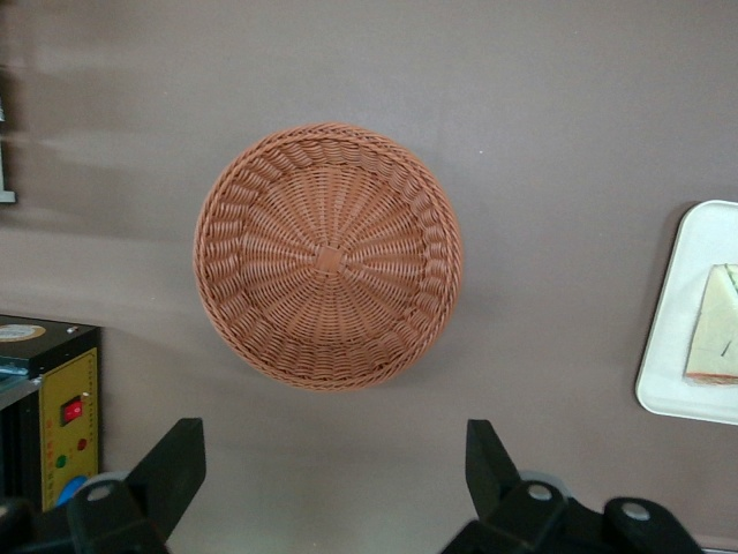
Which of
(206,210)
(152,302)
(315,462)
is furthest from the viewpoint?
(315,462)

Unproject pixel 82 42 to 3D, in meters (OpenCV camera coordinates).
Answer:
(-0.327, -0.272, 0.502)

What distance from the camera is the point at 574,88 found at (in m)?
0.50

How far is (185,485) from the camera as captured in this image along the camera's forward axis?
133mm

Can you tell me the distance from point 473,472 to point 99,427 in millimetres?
608

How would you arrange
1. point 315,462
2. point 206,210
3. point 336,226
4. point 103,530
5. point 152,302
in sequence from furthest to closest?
1. point 315,462
2. point 152,302
3. point 336,226
4. point 206,210
5. point 103,530

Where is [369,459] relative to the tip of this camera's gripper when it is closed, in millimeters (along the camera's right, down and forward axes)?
(9, 181, 426)

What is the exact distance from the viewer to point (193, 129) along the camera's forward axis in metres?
0.52

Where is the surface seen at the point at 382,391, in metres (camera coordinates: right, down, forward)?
(0.013, 0.139, 0.571)

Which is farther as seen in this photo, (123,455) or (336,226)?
(123,455)

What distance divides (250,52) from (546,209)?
0.38m

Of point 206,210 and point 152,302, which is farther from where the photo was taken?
point 152,302

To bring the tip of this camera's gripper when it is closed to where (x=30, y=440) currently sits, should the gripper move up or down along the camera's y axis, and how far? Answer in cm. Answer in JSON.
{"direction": "down", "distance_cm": 11.1}

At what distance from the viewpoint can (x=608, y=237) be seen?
0.53 m

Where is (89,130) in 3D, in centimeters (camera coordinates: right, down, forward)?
(-33.1, -17.8, 52.0)

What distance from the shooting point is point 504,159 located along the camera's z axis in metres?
0.51

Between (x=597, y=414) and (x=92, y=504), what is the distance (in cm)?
59.8

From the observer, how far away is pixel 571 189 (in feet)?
1.70

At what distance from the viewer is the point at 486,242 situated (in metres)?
0.53

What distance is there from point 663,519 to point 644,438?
58.0cm

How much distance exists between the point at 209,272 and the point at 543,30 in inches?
17.93

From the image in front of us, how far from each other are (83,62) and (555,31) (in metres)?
0.53

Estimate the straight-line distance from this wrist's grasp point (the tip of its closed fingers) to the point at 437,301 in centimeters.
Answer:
34.9

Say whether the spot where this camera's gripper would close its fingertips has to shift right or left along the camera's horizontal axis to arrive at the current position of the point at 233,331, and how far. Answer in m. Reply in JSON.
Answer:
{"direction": "left", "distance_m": 0.147}

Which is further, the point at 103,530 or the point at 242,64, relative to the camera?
the point at 242,64

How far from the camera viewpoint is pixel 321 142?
1.546ft

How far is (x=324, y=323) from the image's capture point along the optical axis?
54.3 cm
